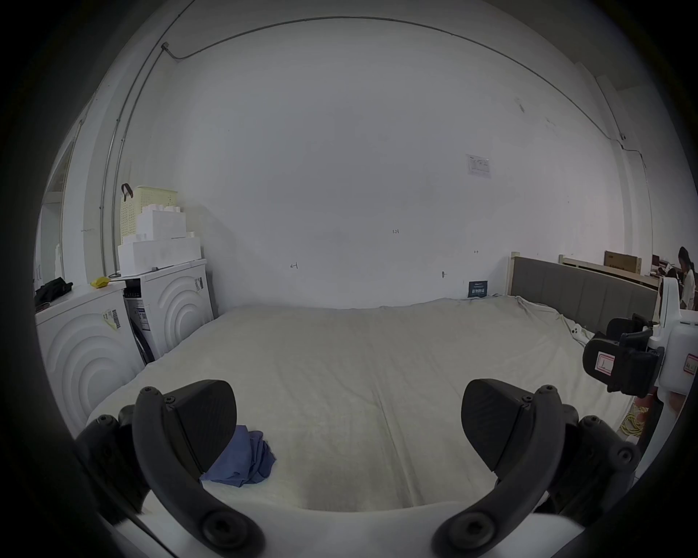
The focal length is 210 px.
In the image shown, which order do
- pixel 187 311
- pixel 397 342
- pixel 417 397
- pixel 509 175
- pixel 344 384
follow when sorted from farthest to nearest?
pixel 509 175 → pixel 187 311 → pixel 397 342 → pixel 344 384 → pixel 417 397

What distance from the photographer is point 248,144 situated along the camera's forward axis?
3.648 feet

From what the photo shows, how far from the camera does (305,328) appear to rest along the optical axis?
3.113 feet

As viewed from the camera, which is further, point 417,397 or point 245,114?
point 245,114

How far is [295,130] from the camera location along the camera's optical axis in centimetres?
111.2

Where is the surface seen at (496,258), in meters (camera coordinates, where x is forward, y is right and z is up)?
(1.305, 1.108, 0.161)

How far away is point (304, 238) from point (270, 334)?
634 mm

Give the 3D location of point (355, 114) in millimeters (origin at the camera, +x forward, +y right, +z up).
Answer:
(1099, 41, 1115)

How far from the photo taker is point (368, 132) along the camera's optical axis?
112.9cm

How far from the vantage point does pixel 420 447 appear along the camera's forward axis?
331 mm

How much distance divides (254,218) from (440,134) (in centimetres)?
140.8

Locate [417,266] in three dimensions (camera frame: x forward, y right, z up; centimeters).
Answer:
(130.2, 44.7, 8.4)

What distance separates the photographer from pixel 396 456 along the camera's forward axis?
316 millimetres

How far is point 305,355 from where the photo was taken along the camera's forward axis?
711 millimetres

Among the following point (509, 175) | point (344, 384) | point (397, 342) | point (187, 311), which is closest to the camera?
point (344, 384)

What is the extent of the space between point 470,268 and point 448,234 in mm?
305

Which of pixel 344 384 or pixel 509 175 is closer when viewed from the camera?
pixel 344 384

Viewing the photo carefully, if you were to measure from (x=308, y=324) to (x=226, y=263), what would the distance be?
30.71 inches

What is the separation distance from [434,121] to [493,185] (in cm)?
64.0

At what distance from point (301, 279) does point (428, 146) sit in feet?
4.09

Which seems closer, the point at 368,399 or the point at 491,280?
the point at 368,399

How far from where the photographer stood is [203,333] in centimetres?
82.9

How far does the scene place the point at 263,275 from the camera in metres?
1.29
